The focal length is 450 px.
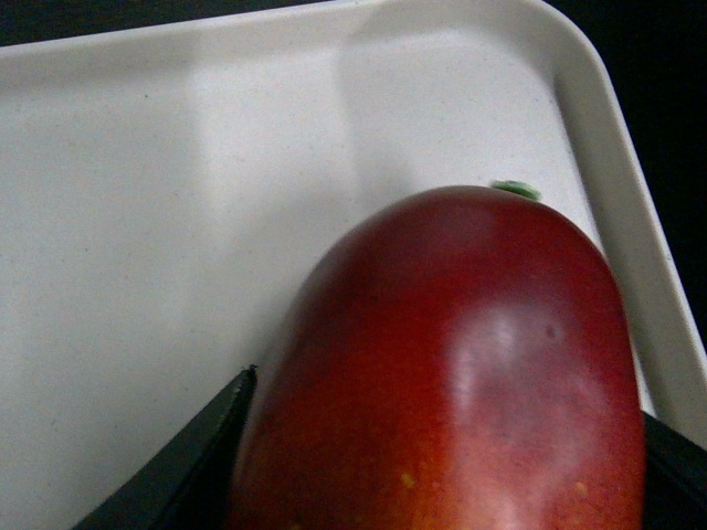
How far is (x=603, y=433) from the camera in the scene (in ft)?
0.21

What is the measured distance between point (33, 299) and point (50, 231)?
0.02 metres

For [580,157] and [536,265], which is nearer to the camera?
[536,265]

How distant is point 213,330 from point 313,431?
55 millimetres

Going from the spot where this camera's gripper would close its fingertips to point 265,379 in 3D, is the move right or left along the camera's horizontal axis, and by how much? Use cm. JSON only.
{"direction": "left", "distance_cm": 2.5}

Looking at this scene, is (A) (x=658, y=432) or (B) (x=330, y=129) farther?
(B) (x=330, y=129)

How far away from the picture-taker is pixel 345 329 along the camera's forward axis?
0.07 meters

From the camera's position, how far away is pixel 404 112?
12.0 centimetres

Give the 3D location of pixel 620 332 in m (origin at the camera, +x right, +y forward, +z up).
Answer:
(0.041, 0.070, -0.009)

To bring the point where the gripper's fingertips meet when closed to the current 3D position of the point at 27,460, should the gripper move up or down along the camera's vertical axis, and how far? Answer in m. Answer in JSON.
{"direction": "down", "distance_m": 0.020}

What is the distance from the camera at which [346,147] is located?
0.387ft

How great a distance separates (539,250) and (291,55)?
0.09 m

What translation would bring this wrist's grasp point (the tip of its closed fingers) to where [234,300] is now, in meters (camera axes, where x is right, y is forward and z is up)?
(-0.040, 0.010, 0.016)

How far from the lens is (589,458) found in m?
0.06

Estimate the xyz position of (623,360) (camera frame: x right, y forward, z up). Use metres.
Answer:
(0.040, 0.068, -0.013)

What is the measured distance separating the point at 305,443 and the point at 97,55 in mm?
111

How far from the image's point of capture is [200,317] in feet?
0.35

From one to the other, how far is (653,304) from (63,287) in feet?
0.48

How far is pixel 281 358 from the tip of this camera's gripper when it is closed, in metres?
0.04

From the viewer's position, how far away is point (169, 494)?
6.3 centimetres

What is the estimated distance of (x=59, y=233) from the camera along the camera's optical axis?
0.362ft

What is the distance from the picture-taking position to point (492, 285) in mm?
65

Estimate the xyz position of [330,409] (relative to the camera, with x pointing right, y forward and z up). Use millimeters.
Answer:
(-4, 61, -19)

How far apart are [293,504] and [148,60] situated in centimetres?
11.0
